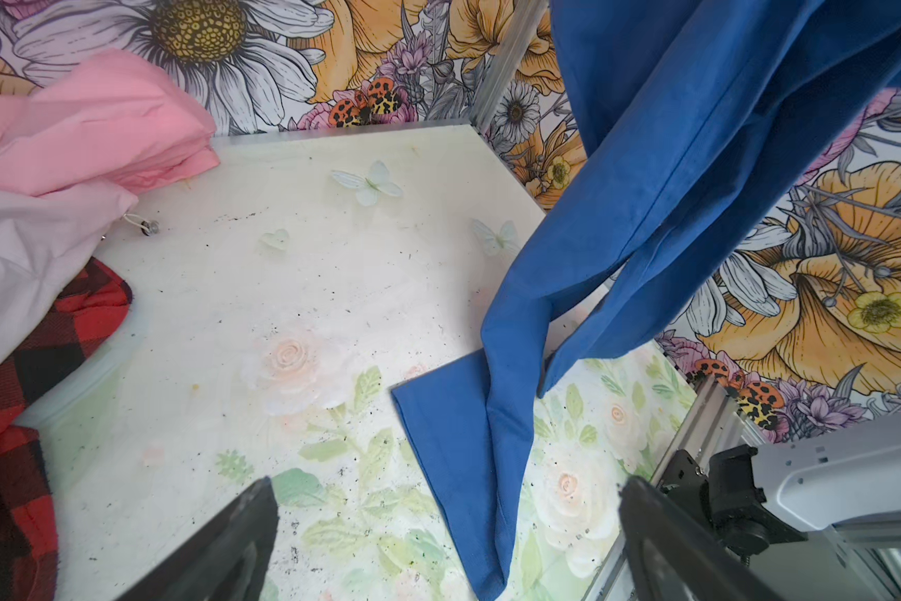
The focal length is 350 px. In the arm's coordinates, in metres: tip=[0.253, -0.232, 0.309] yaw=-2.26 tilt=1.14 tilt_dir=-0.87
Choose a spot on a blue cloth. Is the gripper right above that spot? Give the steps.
Blue cloth: at (735, 85)
Where the gripper would land: (328, 560)
Error right in the picture: about 0.152 m
Error up in the picture: about 0.201 m
Picture right, in the arm's axes = (cos(yaw), sin(yaw)) = (cos(-2.26), sin(-2.26)) = (-0.636, -0.772)
Picture up, in the arm's axes = (-sin(yaw), cos(yaw)) = (0.772, -0.636)
Move = error right * picture right + error up * picture up = 0.152 * (-0.636, -0.772) + 0.201 * (0.772, -0.636) = (0.059, -0.245) m
New position = tip + move = (0.253, -0.232) + (0.059, -0.245) = (0.312, -0.477) m
Distance to move = sqrt(0.059^2 + (-0.245)^2) = 0.252 m
Lined up (within 0.02 m)? 0.252 >= 0.02, so no
